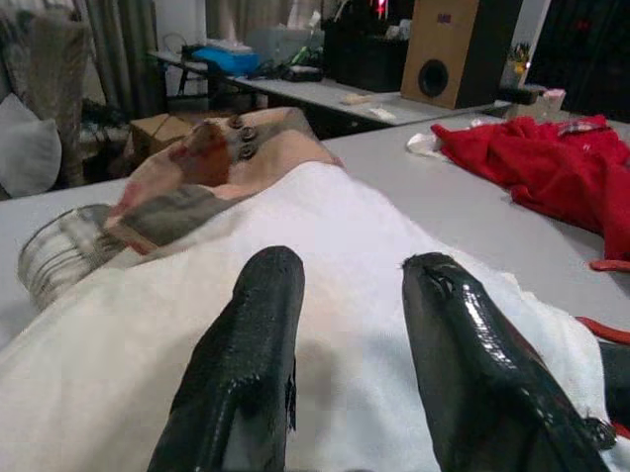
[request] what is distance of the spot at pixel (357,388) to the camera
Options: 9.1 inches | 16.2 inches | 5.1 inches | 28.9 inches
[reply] 5.1 inches
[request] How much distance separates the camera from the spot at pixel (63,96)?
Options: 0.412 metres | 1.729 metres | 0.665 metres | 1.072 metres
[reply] 1.072 metres
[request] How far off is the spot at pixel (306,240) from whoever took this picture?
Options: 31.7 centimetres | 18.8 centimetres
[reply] 18.8 centimetres
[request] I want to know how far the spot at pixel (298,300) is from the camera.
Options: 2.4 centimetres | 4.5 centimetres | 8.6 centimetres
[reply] 8.6 centimetres
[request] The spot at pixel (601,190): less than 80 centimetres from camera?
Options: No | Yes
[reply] Yes
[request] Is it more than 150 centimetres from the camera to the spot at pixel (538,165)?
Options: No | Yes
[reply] No
